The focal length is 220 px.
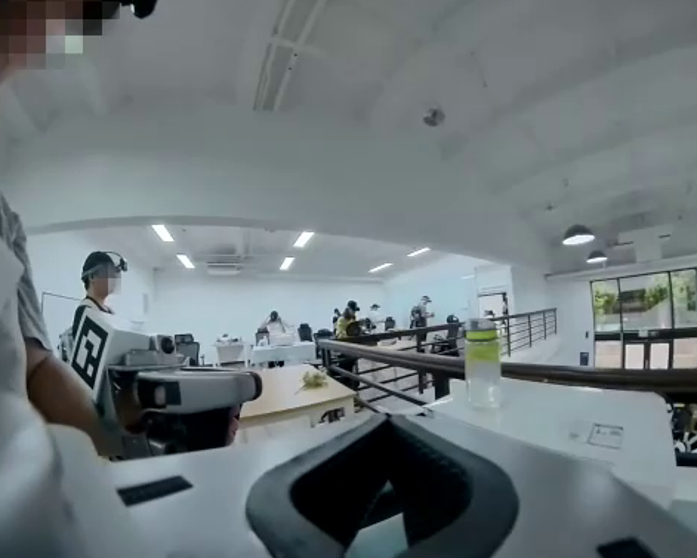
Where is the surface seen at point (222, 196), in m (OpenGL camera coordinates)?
(-1.159, 0.759, -1.950)

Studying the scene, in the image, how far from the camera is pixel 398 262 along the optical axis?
5934mm

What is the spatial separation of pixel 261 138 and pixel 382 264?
4.479m

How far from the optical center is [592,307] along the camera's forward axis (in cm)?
374.9

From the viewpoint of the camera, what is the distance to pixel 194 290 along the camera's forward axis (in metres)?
5.441

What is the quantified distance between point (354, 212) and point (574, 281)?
6.303m

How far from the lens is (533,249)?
410.7 cm

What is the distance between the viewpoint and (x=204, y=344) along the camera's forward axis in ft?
17.195

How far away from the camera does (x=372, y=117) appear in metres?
2.442

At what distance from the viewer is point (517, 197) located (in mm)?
3239

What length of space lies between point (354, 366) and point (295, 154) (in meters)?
2.396

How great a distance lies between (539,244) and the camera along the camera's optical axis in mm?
4205

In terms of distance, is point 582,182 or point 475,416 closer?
point 475,416

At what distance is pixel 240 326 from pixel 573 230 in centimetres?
731.6

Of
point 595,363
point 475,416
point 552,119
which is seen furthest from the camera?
point 595,363

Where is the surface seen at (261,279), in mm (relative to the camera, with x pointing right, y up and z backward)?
(-2363, 23, -6056)

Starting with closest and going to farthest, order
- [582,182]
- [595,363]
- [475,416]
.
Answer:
[475,416] < [582,182] < [595,363]

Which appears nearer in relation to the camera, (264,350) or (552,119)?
(552,119)

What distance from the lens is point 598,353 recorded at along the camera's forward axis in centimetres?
343.7

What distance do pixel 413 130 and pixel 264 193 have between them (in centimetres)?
198.3

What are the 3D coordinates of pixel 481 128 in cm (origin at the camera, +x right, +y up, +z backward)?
(159.9, 200.6, -229.3)

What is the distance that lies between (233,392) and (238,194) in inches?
88.46
